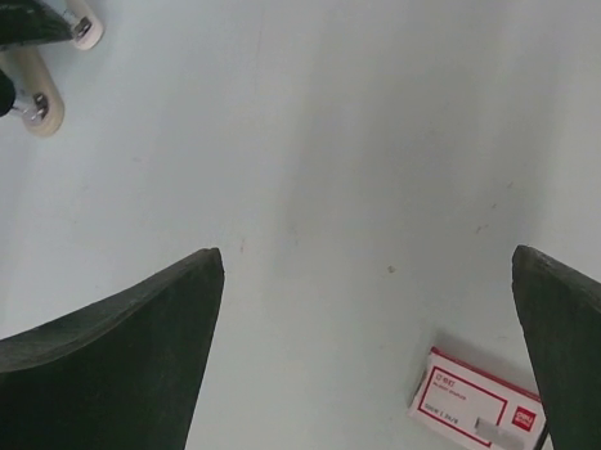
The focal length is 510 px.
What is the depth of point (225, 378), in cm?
32.6
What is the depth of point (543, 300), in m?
0.122
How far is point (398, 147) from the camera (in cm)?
31.0
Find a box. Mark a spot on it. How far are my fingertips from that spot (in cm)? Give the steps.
Where the fingertips would meet: at (364, 258), depth ≈ 14.9 cm
Box: at (484, 413), depth ≈ 26.7 cm
Forward = object depth − fingertip depth = 26.7 − 14.9 = 11.8 cm
Right of the fingertips ≈ 6.3 cm
Down from the fingertips ≈ 9.6 cm
Straight-line distance = √(forward² + right² + down²) = √(11.8² + 6.3² + 9.6²) = 16.5 cm
